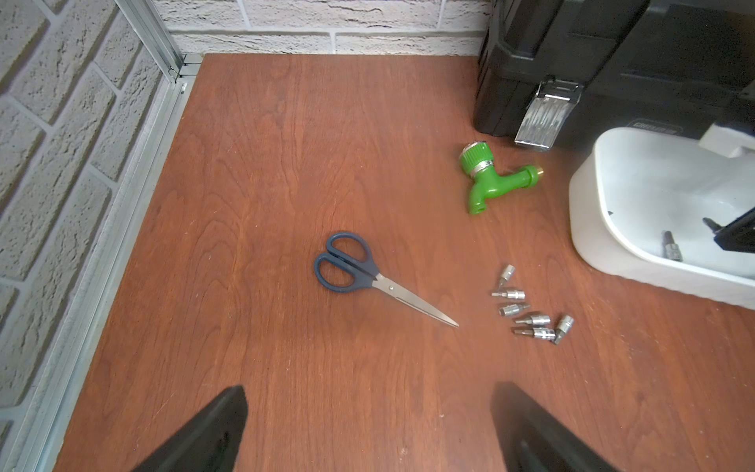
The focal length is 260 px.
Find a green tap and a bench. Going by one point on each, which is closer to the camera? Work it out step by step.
Green tap: at (490, 180), depth ≈ 32.9 cm
Bench: at (286, 163), depth ≈ 36.4 cm
Comparison: 32.9 < 36.4
Closer to the camera: green tap
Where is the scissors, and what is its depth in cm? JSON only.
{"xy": [367, 277], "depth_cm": 29.2}
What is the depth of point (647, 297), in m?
0.298
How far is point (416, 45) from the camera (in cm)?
47.0
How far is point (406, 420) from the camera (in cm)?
24.9
